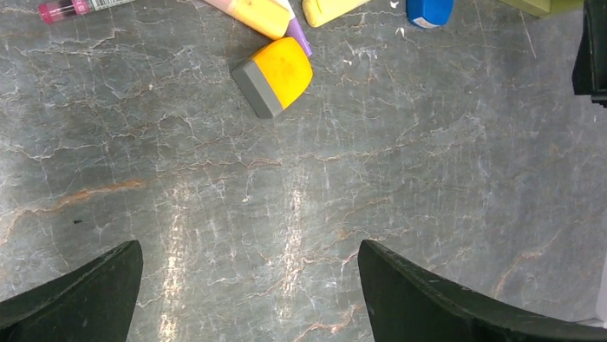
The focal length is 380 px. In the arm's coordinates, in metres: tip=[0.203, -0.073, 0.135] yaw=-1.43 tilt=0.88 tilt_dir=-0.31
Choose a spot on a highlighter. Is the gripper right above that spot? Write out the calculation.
Highlighter: at (257, 18)
Spot straight below the gripper: (164, 208)
Error right in the picture ≈ 0.064 m
Error up in the picture ≈ 0.131 m
Picture right, in the arm's axes = (cos(yaw), sin(yaw)) = (cos(-1.43), sin(-1.43)) = (0.140, -0.990)
Picture up, in the arm's axes = (-sin(yaw), cos(yaw)) = (0.990, 0.140)
Move = error right × picture right + error up × picture up = 0.064 × (0.140, -0.990) + 0.131 × (0.990, 0.140) = (0.139, -0.045) m
Target = tip + move = (0.203, -0.073) + (0.139, -0.045) = (0.342, -0.118) m
Distance to move = √(0.139² + (-0.045)²) = 0.146 m
Lined up (within 0.02 m)? 0.146 ≥ 0.02, so no
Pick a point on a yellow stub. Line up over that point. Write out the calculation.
Yellow stub: at (280, 59)
Spot straight below the gripper: (164, 208)
Error right in the picture ≈ 0.080 m
Error up in the picture ≈ 0.105 m
Picture right, in the arm's axes = (cos(yaw), sin(yaw)) = (cos(-1.43), sin(-1.43)) = (0.140, -0.990)
Picture up, in the arm's axes = (-sin(yaw), cos(yaw)) = (0.990, 0.140)
Move = error right × picture right + error up × picture up = 0.080 × (0.140, -0.990) + 0.105 × (0.990, 0.140) = (0.115, -0.065) m
Target = tip + move = (0.203, -0.073) + (0.115, -0.065) = (0.318, -0.138) m
Distance to move = √(0.115² + (-0.065)²) = 0.132 m
Lined up to begin with (within 0.02 m)? 0.132 ≥ 0.02, so no
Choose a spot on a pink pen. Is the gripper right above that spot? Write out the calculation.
Pink pen: at (68, 11)
Spot straight below the gripper: (164, 208)
Error right in the picture ≈ -0.055 m
Error up in the picture ≈ 0.119 m
Picture right, in the arm's axes = (cos(yaw), sin(yaw)) = (cos(-1.43), sin(-1.43)) = (0.140, -0.990)
Picture up, in the arm's axes = (-sin(yaw), cos(yaw)) = (0.990, 0.140)
Move = error right × picture right + error up × picture up = -0.055 × (0.140, -0.990) + 0.119 × (0.990, 0.140) = (0.110, 0.071) m
Target = tip + move = (0.203, -0.073) + (0.110, 0.071) = (0.313, -0.002) m
Distance to move = √(0.110² + 0.071²) = 0.131 m
Lined up (within 0.02 m)? 0.131 ≥ 0.02, so no
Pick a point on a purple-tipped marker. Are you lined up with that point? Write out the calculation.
Purple-tipped marker: at (293, 33)
Spot straight below the gripper: (164, 208)
Error right in the picture ≈ 0.099 m
Error up in the picture ≈ 0.129 m
Picture right, in the arm's axes = (cos(yaw), sin(yaw)) = (cos(-1.43), sin(-1.43)) = (0.140, -0.990)
Picture up, in the arm's axes = (-sin(yaw), cos(yaw)) = (0.990, 0.140)
Move = error right × picture right + error up × picture up = 0.099 × (0.140, -0.990) + 0.129 × (0.990, 0.140) = (0.142, -0.080) m
Target = tip + move = (0.203, -0.073) + (0.142, -0.080) = (0.345, -0.153) m
Distance to move = √(0.142² + (-0.080)²) = 0.163 m
Lined up (within 0.02 m)? 0.163 ≥ 0.02, so no
